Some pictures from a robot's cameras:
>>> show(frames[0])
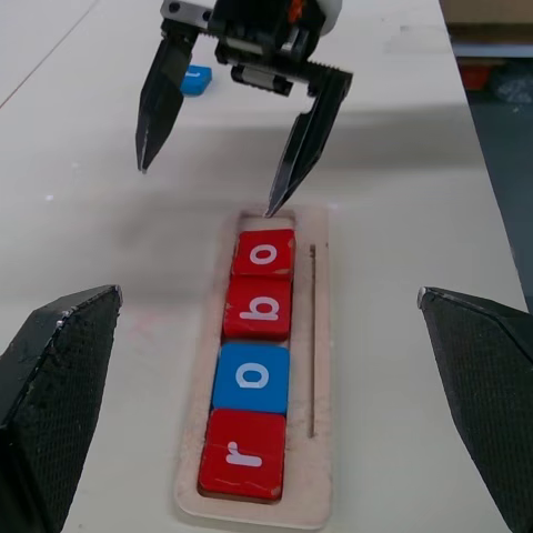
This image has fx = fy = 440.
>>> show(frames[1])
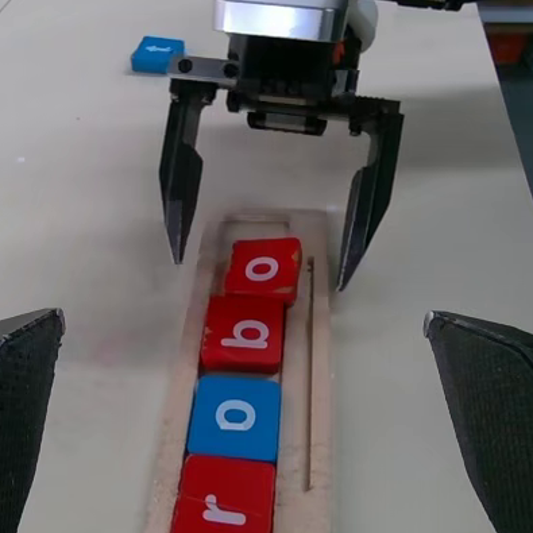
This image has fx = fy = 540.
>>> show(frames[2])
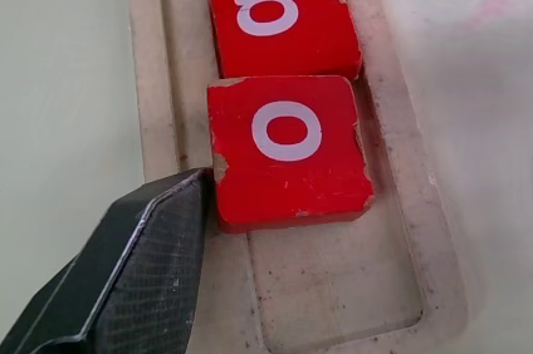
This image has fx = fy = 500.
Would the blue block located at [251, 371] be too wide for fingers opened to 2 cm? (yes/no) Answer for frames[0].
yes

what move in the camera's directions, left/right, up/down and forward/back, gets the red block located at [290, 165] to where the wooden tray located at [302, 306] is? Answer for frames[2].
right by 0.2 cm / down by 2.7 cm / back by 0.0 cm

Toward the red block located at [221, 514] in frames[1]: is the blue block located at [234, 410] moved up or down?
down

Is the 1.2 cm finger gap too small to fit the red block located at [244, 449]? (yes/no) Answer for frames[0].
yes

